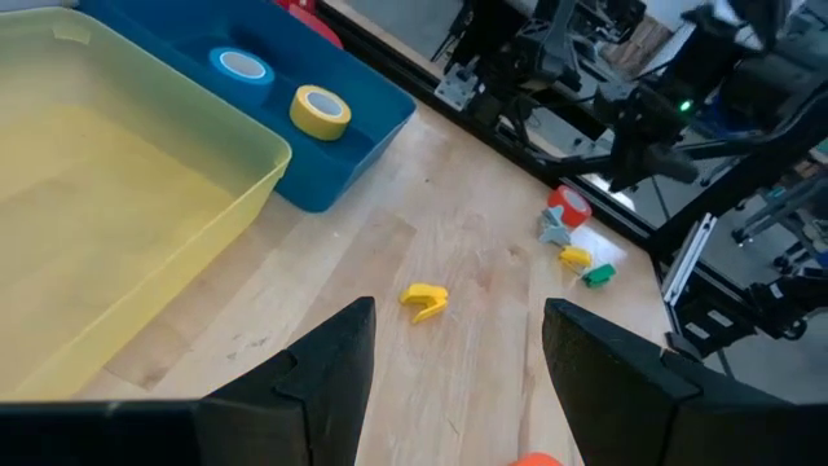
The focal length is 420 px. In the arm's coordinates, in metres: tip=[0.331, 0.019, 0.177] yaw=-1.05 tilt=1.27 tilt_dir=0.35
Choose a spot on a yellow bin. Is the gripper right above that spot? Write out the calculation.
Yellow bin: at (142, 168)
Going straight down, the gripper lands: below the picture
Gap right in the picture ≈ -0.153 m
Gap up in the picture ≈ 0.200 m
Picture right, in the arm's axes = (cos(yaw), sin(yaw)) = (cos(-1.05), sin(-1.05)) = (0.498, -0.867)
Picture up, in the arm's axes = (-sin(yaw), cos(yaw)) = (0.867, 0.498)
Move = gap right × picture right + gap up × picture up = -0.153 × (0.498, -0.867) + 0.200 × (0.867, 0.498) = (0.097, 0.232) m
Goal = tip + move = (0.331, 0.019) + (0.097, 0.232) = (0.428, 0.251) m
Length of the move = √(0.097² + 0.232²) = 0.251 m
Lined up (within 0.02 m)? 0.251 ≥ 0.02, so no
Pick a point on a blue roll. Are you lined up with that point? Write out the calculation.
Blue roll: at (246, 70)
Going straight down, the gripper lands: below the picture
Gap right in the picture ≈ -0.133 m
Gap up in the picture ≈ 0.352 m
Picture right, in the arm's axes = (cos(yaw), sin(yaw)) = (cos(-1.05), sin(-1.05)) = (0.498, -0.867)
Picture up, in the arm's axes = (-sin(yaw), cos(yaw)) = (0.867, 0.498)
Move = gap right × picture right + gap up × picture up = -0.133 × (0.498, -0.867) + 0.352 × (0.867, 0.498) = (0.239, 0.291) m
Goal = tip + move = (0.331, 0.019) + (0.239, 0.291) = (0.570, 0.310) m
Length of the move = √(0.239² + 0.291²) = 0.377 m
Lined up (within 0.02 m)? 0.377 ≥ 0.02, so no
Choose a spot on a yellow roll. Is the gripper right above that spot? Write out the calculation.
Yellow roll: at (320, 111)
Going straight down, the gripper lands: below the picture
Gap right in the picture ≈ -0.053 m
Gap up in the picture ≈ 0.338 m
Picture right, in the arm's axes = (cos(yaw), sin(yaw)) = (cos(-1.05), sin(-1.05)) = (0.498, -0.867)
Picture up, in the arm's axes = (-sin(yaw), cos(yaw)) = (0.867, 0.498)
Move = gap right × picture right + gap up × picture up = -0.053 × (0.498, -0.867) + 0.338 × (0.867, 0.498) = (0.267, 0.214) m
Goal = tip + move = (0.331, 0.019) + (0.267, 0.214) = (0.598, 0.233) m
Length of the move = √(0.267² + 0.214²) = 0.342 m
Lined up (within 0.02 m)? 0.342 ≥ 0.02, so no
